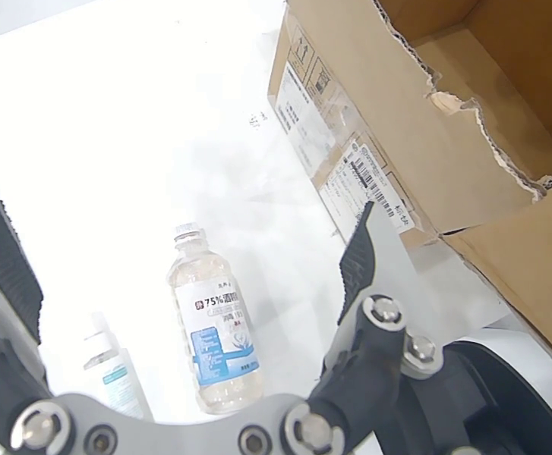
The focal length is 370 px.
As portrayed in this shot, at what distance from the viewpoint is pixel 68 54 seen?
440mm

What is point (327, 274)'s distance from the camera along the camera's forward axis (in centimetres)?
43.5

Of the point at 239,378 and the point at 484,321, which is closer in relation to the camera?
the point at 239,378

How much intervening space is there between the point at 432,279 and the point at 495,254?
18.2 centimetres

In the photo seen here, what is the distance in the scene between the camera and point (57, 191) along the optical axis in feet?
1.308

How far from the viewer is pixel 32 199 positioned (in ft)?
1.280

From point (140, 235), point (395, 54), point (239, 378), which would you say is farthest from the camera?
point (140, 235)

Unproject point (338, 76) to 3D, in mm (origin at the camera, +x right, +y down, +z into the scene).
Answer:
(48, -116, 287)

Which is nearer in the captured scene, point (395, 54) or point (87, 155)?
point (395, 54)

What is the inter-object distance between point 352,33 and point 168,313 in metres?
0.318

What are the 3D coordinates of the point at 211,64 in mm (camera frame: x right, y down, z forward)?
(-83, -221, 471)

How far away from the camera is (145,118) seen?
43.9 cm

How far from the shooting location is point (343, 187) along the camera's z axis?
15.22 inches

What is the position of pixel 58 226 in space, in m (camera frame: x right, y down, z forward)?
(-0.256, 0.002, 0.391)

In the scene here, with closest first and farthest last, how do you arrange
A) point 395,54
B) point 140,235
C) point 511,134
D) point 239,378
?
point 395,54 → point 239,378 → point 140,235 → point 511,134

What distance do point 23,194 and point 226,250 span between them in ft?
0.864

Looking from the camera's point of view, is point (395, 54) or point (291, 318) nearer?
point (395, 54)

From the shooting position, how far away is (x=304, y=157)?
0.439 meters

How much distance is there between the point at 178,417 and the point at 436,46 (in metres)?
0.553

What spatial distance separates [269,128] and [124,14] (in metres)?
0.280

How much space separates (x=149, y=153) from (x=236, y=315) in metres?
0.224

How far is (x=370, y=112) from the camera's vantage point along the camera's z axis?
0.274 meters

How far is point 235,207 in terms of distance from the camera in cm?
43.4
